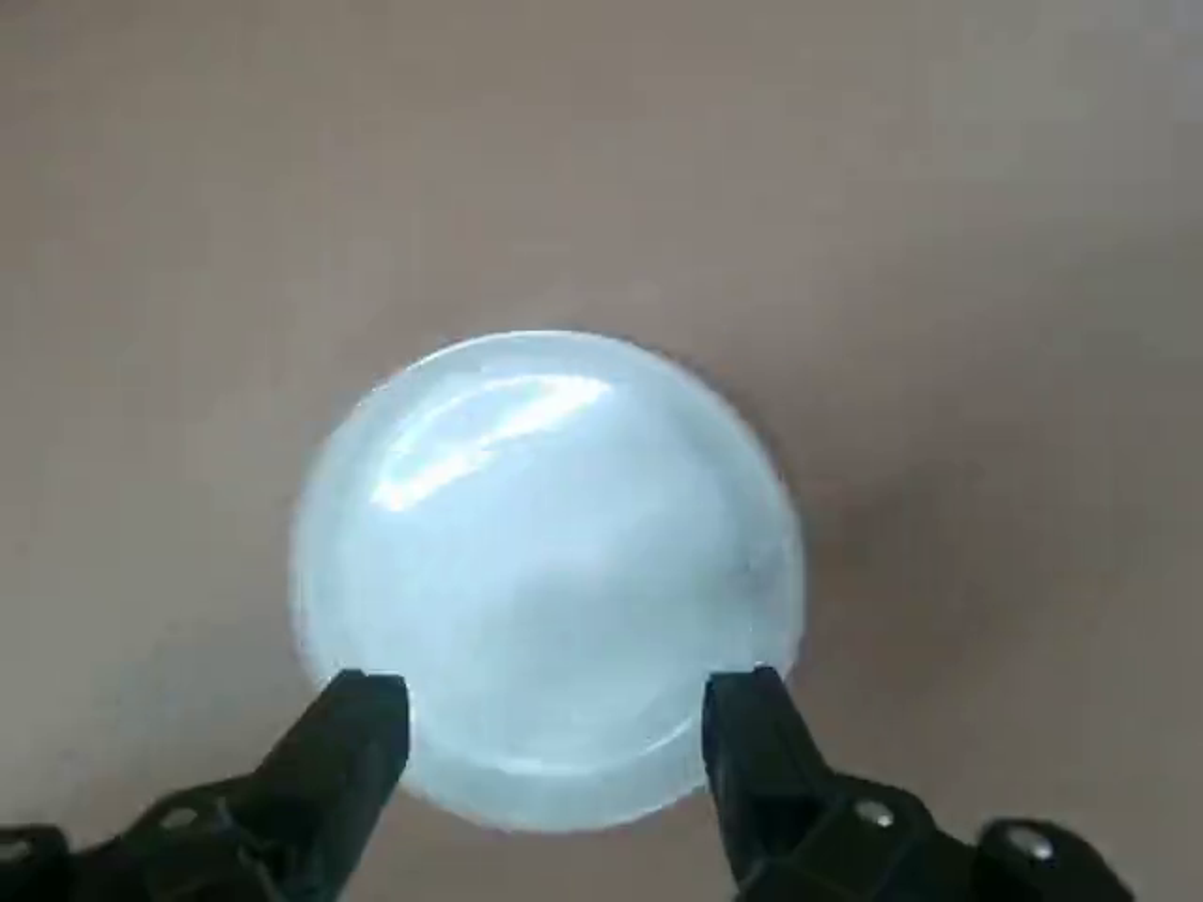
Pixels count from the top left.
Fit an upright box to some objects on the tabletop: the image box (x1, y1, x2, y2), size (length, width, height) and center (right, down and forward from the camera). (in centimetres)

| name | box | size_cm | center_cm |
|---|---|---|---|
| white round plastic lid | [293, 333, 805, 831] | [18.1, 18.0, 1.7] | [-2.4, 4.5, 27.3] |

